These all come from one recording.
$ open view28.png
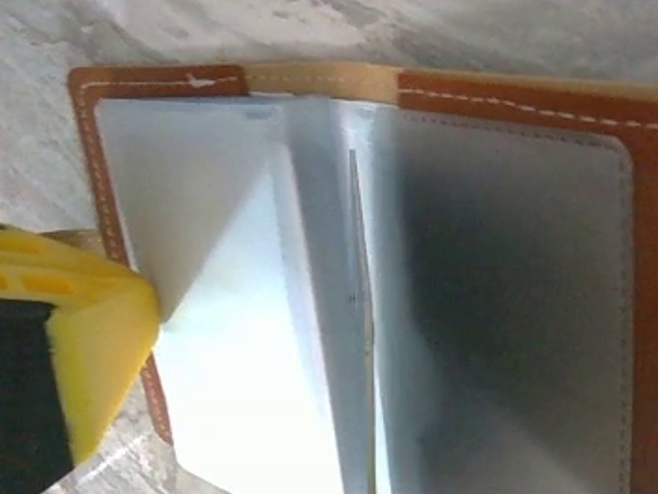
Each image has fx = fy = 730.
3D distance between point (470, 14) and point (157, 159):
2.9 inches.
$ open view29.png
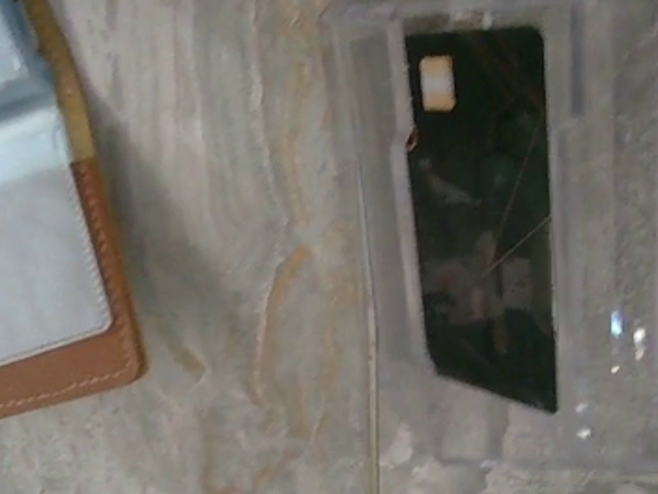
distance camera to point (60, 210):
7.3 inches.
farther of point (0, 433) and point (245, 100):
Point (0, 433).
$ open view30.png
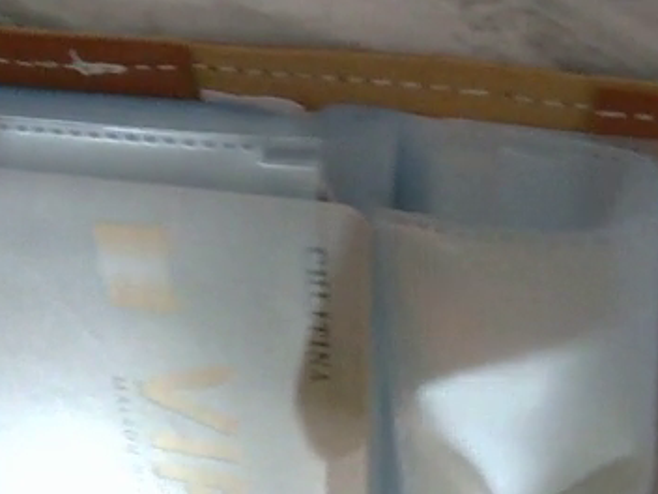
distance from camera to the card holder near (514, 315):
3.1 inches.
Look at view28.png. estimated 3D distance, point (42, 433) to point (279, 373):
1.9 inches.
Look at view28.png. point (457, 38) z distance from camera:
4.5 inches.
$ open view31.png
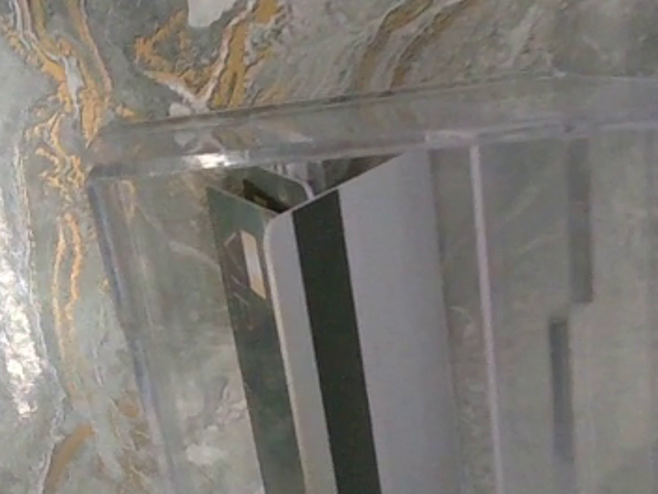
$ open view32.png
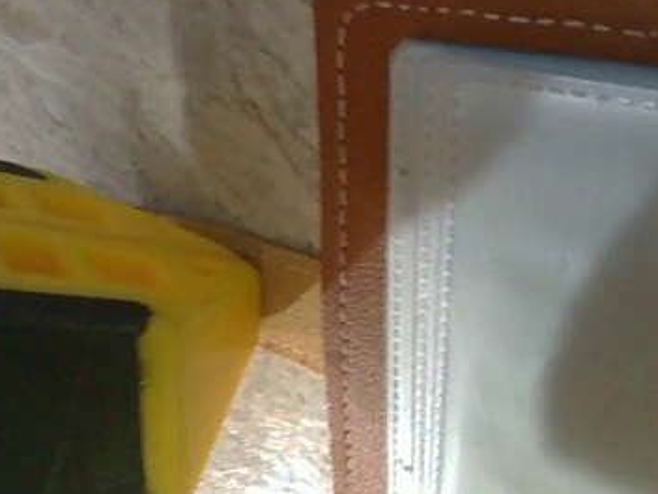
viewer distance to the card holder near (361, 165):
3.6 inches.
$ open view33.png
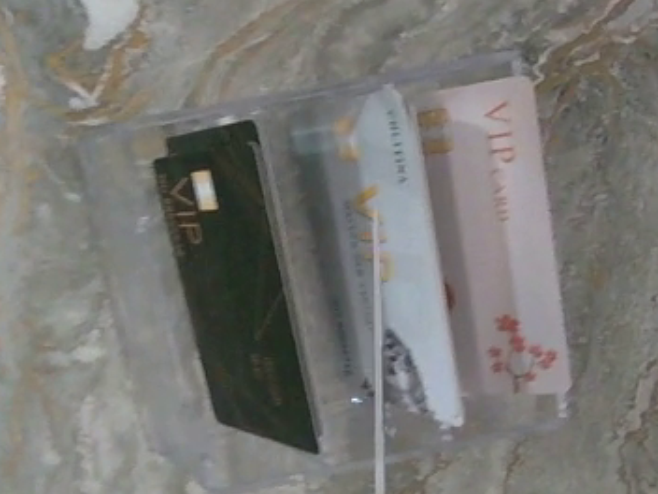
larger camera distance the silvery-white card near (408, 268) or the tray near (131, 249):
The tray.
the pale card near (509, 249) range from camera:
7.6 inches.
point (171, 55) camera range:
8.9 inches.
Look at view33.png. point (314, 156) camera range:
8.4 inches.
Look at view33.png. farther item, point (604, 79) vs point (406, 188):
Point (604, 79).
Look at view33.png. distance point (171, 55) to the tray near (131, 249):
2.4 inches.
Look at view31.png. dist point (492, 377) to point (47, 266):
3.9 inches.
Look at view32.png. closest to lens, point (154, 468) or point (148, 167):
Point (154, 468).
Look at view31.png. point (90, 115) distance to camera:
5.9 inches.
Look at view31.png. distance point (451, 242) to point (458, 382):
1.2 inches.
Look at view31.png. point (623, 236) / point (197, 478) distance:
4.3 inches.
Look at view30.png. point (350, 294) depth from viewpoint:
3.2 inches.
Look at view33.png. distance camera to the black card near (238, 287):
8.0 inches.
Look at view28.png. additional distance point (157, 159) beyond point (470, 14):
1.8 inches.
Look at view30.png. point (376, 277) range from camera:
3.2 inches.
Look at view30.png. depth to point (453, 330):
3.2 inches.
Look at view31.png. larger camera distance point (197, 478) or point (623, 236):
Point (197, 478).
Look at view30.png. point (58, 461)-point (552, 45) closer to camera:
Point (552, 45).
